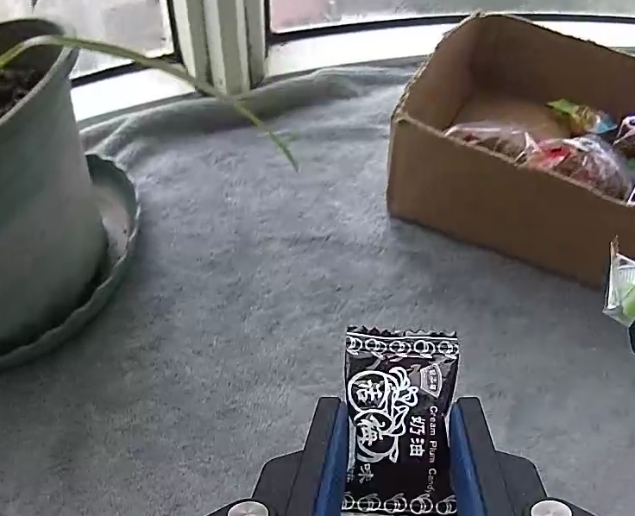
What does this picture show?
It shows a gripper holding a wrapped candy over a grey cloth near a window, with a plant pot and a cardboard box nearby.
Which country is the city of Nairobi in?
Kenya
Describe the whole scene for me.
A gripper holds a small dark candy packet above a surface covered with soft grey cloth. A potted plant with a long drooping leaf stands on the left, and an open cardboard box with wrapped items inside is on the right. Windows with white frames run along the back.
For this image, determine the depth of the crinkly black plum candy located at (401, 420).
0.12 metres.
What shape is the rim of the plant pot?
The rim of the plant pot is round.
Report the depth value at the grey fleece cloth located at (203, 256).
0.27 metres.
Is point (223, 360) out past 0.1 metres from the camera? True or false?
True.
